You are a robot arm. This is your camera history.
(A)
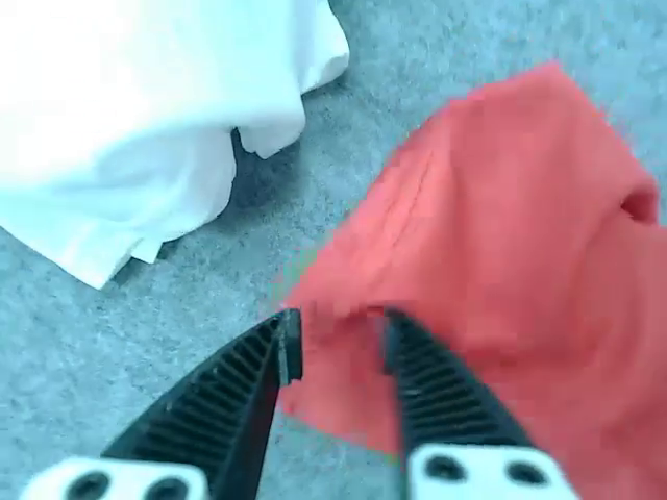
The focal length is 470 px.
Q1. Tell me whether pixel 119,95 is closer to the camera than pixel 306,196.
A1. yep

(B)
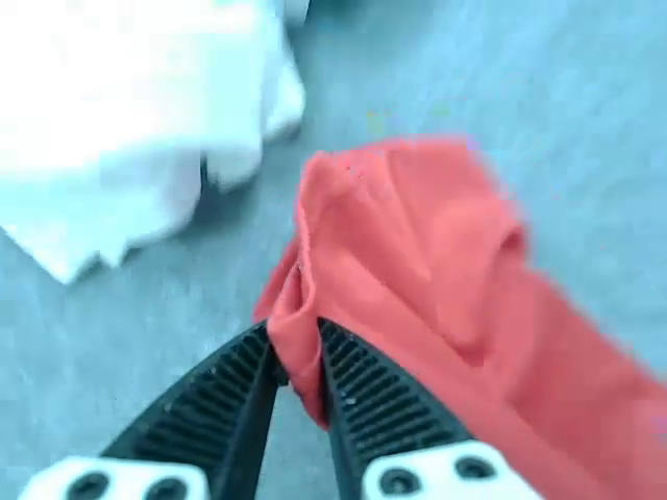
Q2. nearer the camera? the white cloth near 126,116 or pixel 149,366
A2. the white cloth near 126,116

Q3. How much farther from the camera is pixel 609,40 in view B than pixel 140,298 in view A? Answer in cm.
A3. 6.6 centimetres

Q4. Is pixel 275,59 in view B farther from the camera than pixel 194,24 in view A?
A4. yep

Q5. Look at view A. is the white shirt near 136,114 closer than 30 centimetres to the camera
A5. yep

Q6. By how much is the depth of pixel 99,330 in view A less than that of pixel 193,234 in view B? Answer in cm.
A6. 3.4 centimetres

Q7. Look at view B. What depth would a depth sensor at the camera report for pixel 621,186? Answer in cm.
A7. 27.2 centimetres

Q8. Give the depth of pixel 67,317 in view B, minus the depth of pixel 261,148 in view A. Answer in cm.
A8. 4.9 centimetres

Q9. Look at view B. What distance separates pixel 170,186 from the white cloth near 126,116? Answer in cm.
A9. 3.1 centimetres

